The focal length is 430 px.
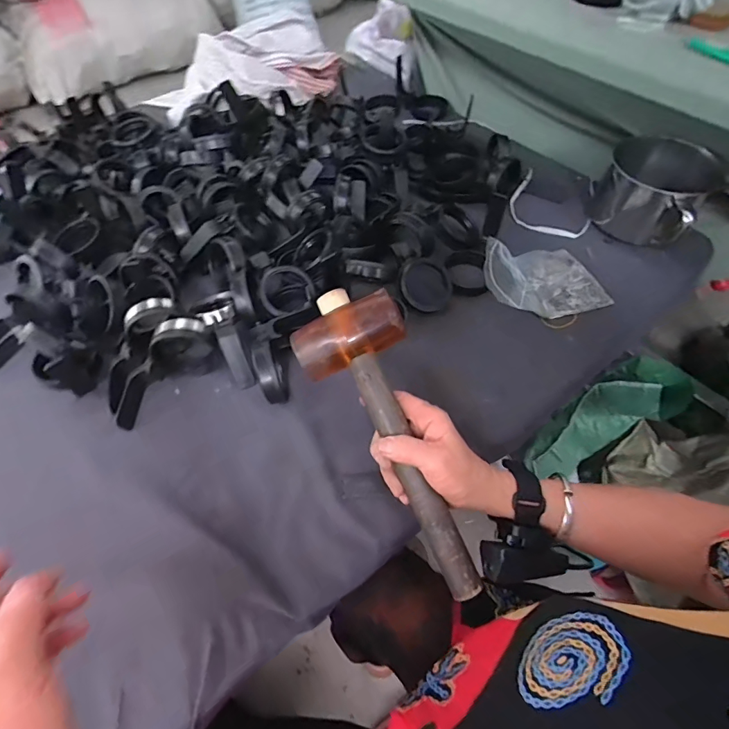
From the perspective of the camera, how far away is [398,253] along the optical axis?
53.5 centimetres

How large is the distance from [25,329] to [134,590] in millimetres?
299

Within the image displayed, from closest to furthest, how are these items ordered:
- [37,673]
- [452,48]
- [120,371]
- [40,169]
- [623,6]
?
1. [37,673]
2. [120,371]
3. [623,6]
4. [40,169]
5. [452,48]

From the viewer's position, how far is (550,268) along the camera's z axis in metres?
0.555

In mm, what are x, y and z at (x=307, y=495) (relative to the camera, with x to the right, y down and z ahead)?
(-56, 129, 417)

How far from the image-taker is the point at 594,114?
648 mm

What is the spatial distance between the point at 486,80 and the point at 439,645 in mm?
890

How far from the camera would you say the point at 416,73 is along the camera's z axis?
0.882 meters

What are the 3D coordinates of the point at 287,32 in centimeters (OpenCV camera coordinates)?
(-15.3, -65.9, 84.4)

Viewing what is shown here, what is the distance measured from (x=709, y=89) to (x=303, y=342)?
2.055 feet

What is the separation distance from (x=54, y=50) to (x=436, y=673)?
7.926ft

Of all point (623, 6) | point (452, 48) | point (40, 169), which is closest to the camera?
point (623, 6)

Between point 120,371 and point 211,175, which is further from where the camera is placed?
point 211,175

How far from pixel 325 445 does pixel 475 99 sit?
753 mm

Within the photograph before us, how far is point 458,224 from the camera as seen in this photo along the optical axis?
0.608m

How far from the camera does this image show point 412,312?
0.539 meters

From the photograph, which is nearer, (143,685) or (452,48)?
(143,685)

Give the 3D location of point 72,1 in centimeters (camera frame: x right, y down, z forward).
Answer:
(-116.5, -144.7, 169.6)

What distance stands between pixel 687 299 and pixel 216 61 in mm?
926

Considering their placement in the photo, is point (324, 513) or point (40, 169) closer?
point (324, 513)

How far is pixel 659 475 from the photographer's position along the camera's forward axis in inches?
28.94

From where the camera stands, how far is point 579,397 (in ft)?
2.181

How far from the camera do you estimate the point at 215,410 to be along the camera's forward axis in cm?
48.0
